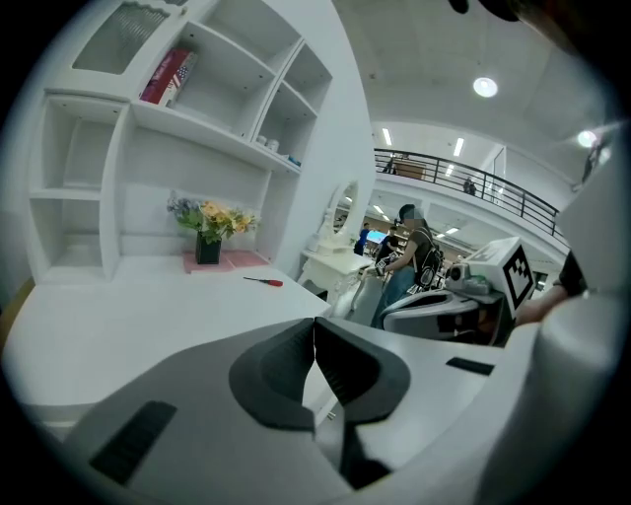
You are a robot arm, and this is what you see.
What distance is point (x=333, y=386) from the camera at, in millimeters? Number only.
77
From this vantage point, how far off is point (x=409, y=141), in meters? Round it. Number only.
3.56
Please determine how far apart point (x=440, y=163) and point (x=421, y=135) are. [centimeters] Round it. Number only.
101
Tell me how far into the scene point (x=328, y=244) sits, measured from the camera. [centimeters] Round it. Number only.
150
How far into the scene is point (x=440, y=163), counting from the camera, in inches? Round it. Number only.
118
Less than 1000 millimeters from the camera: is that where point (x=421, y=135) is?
no
